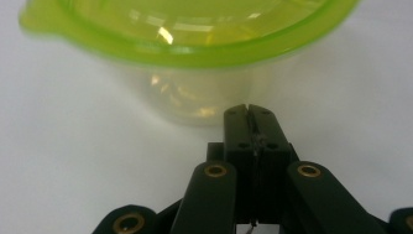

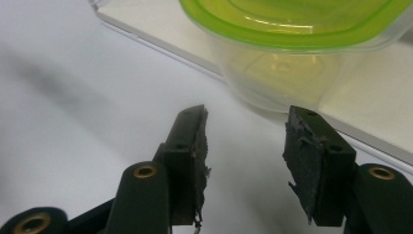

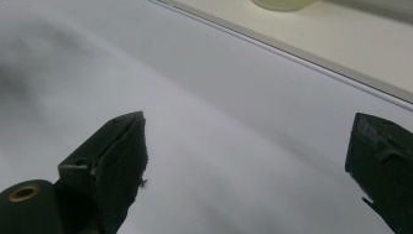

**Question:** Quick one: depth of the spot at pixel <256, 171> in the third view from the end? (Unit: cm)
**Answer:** The camera sees the spot at pixel <256, 171> in the third view from the end at a depth of 7.8 cm.

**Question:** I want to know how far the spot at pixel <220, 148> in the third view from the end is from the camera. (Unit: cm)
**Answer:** In camera coordinates, the spot at pixel <220, 148> in the third view from the end has a depth of 8.7 cm.

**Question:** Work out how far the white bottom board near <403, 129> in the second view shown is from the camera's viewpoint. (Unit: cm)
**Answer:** By my estimate, the white bottom board near <403, 129> in the second view shown is 13.1 cm from the camera.

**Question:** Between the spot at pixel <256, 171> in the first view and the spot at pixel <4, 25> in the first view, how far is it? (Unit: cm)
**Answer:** Between the spot at pixel <4, 25> in the first view and the spot at pixel <256, 171> in the first view, the distance is 18.8 cm.

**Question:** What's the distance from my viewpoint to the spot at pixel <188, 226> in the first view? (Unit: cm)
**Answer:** The spot at pixel <188, 226> in the first view has a depth from the camera of 5.5 cm.

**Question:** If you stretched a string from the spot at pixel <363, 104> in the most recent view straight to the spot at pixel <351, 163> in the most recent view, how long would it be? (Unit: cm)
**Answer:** Between the spot at pixel <363, 104> in the most recent view and the spot at pixel <351, 163> in the most recent view, the distance is 14.1 cm.

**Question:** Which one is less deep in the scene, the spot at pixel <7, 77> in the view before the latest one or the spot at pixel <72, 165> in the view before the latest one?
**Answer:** Measured from the camera, the closer of the spot at pixel <7, 77> in the view before the latest one and the spot at pixel <72, 165> in the view before the latest one is the spot at pixel <72, 165> in the view before the latest one.

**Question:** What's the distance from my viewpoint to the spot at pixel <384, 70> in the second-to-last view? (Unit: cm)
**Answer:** The range from the camera to the spot at pixel <384, 70> in the second-to-last view is 15.5 cm.

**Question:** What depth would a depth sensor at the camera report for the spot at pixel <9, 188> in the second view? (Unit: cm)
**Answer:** From where the picture was taken, the spot at pixel <9, 188> in the second view is about 16.7 cm away.

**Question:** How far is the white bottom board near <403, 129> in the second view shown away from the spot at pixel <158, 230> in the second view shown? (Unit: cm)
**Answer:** The Euclidean distance from the white bottom board near <403, 129> in the second view shown to the spot at pixel <158, 230> in the second view shown measures 13.5 cm.

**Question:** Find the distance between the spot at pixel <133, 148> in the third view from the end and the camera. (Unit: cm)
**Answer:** The distance from the camera to the spot at pixel <133, 148> in the third view from the end comes out to 12.9 cm.

